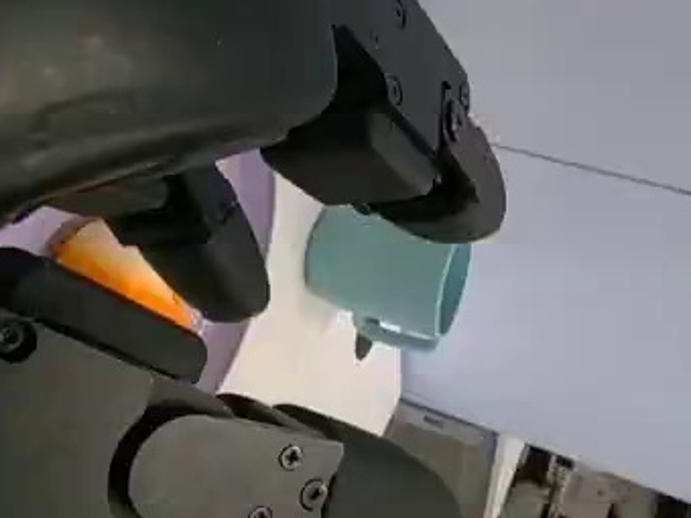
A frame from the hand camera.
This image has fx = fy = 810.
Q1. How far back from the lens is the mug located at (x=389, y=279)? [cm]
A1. 52.2 cm

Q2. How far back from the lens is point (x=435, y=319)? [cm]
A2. 51.8 cm

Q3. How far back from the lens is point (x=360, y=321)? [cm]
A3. 58.9 cm

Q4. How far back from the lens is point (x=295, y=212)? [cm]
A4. 52.3 cm

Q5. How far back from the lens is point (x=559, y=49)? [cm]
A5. 55.4 cm

